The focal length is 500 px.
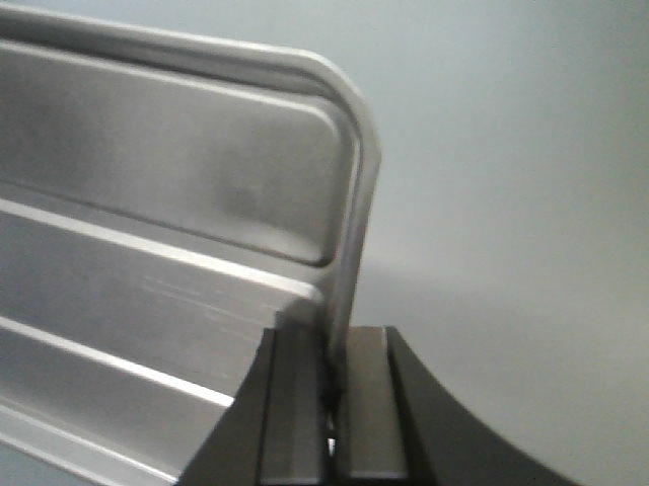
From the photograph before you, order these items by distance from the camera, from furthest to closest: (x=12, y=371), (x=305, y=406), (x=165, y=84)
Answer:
(x=12, y=371) → (x=165, y=84) → (x=305, y=406)

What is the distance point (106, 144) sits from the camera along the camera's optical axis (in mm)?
126

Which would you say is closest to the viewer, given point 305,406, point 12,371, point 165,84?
point 305,406

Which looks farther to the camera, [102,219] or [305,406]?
[102,219]

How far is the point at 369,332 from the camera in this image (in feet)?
0.359

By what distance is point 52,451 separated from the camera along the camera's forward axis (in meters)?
0.158

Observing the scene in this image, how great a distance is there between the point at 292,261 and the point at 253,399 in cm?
4.1

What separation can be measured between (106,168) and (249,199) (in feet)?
0.132

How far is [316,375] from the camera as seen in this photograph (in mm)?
96

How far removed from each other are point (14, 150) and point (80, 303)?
0.149ft

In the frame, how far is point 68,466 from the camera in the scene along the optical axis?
0.156 metres

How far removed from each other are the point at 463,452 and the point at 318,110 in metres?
0.070

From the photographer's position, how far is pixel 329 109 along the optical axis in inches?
4.17

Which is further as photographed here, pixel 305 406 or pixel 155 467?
pixel 155 467

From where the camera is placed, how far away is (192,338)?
0.133 metres

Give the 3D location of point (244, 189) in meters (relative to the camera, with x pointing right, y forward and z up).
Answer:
(-0.019, 0.117, 0.008)

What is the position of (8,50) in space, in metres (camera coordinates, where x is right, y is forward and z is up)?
(-0.079, 0.126, 0.044)

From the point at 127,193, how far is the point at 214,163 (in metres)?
0.028

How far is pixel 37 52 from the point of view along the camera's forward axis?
12.5 cm

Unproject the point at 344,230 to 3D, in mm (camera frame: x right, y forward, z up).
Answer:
(4, 112, -1)

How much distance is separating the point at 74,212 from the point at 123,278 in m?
0.023

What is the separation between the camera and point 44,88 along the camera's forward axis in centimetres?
12.7
